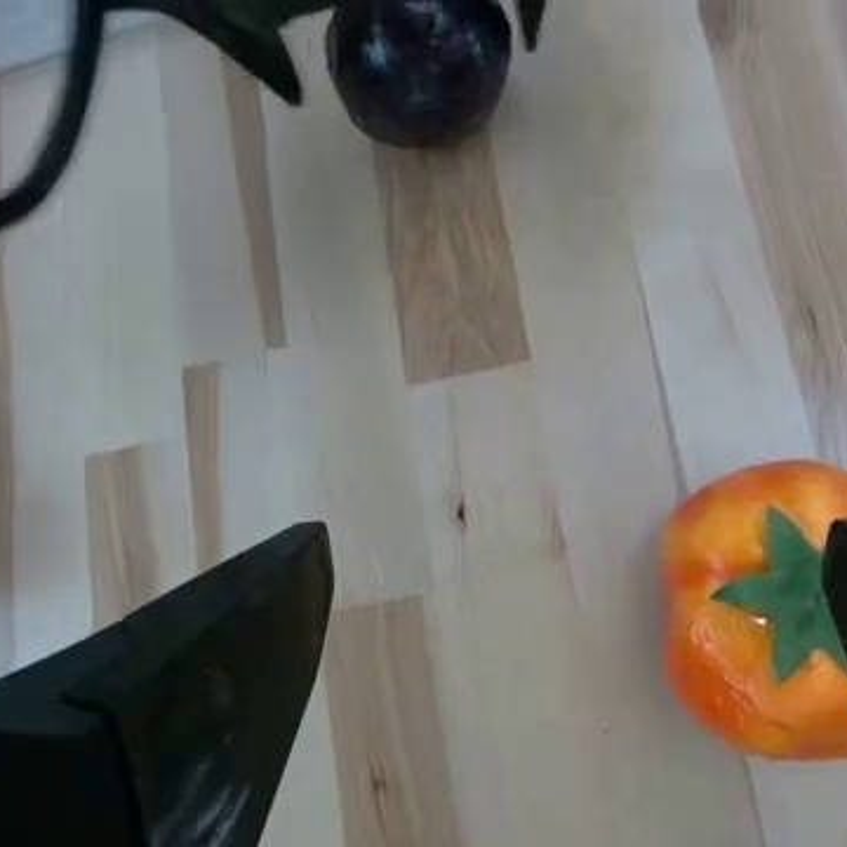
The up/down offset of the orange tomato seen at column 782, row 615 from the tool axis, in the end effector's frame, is 5.2 cm down.
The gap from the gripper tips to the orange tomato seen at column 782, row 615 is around 9.8 cm.
